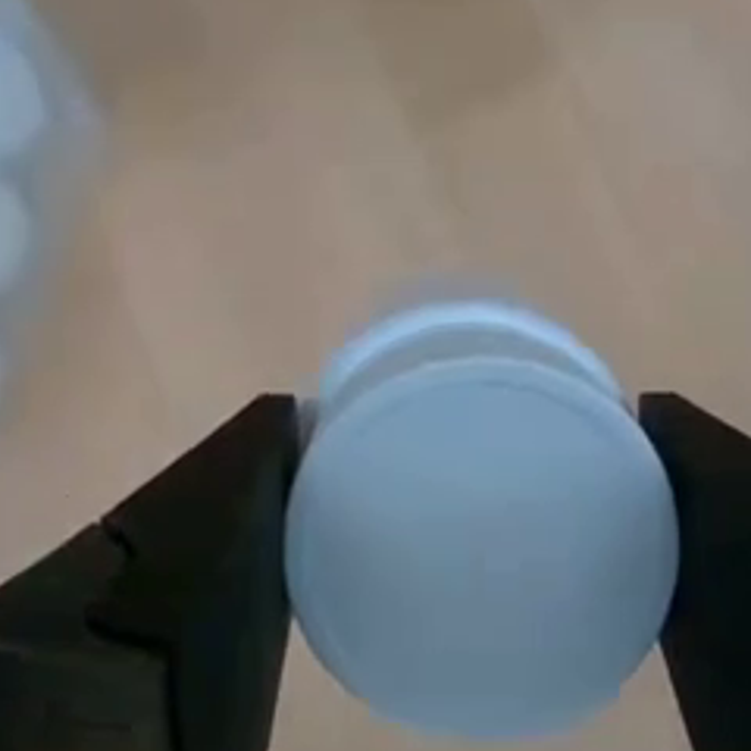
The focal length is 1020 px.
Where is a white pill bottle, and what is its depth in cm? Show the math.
Position in the image: (480, 539)
Edges: (481, 301), (481, 736)
Span in the image = 736 - 301 = 435 px
Physical span ≈ 3.9 cm
Distance from the camera = focal length · physical span / span in the image = 1020 · 3.9 / 435 = 9.1 cm
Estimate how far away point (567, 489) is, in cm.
8.5
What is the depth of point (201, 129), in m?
0.298
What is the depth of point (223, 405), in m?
0.280
